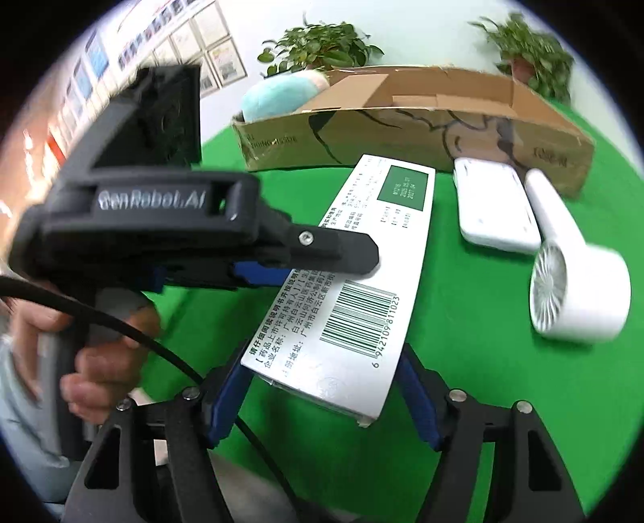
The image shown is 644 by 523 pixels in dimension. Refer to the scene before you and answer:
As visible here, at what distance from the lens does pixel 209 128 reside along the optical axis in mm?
1372

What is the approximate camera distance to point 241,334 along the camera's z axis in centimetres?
16.9

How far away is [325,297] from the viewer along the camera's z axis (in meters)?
0.106

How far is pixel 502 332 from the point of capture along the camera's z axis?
12.4 cm

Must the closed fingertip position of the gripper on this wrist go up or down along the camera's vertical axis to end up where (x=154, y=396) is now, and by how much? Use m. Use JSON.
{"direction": "down", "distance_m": 0.061}

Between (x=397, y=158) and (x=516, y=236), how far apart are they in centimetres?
13.9

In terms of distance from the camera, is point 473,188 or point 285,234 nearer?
point 285,234

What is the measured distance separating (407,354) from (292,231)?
67 millimetres

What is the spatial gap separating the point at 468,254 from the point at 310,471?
0.584 feet

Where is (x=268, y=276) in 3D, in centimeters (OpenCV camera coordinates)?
(-3.2, 0.0, 14.1)

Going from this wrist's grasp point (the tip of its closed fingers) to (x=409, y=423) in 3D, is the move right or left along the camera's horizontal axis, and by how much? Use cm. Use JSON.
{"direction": "right", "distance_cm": 4.5}

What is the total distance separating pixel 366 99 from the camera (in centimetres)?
23.0

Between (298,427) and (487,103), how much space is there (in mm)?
556

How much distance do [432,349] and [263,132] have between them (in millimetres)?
273

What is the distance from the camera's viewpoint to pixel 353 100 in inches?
9.12

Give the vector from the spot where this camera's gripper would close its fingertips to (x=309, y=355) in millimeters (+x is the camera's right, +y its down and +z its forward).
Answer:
(-7, -6, -35)

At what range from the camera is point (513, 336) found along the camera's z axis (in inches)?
4.73

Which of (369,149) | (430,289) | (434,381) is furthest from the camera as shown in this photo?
(369,149)

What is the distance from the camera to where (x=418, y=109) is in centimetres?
17.5

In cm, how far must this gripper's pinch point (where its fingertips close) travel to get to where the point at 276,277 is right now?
4.8

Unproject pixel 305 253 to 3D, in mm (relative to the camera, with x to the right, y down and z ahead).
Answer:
(-6, -8, 88)

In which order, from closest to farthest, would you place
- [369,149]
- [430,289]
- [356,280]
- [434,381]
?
[434,381]
[356,280]
[430,289]
[369,149]

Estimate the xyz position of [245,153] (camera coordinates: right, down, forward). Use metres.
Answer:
(-0.099, -0.157, 0.276)

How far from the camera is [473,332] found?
0.428ft

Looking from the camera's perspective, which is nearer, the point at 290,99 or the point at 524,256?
the point at 524,256

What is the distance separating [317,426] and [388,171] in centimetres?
16.7

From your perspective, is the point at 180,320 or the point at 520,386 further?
the point at 180,320
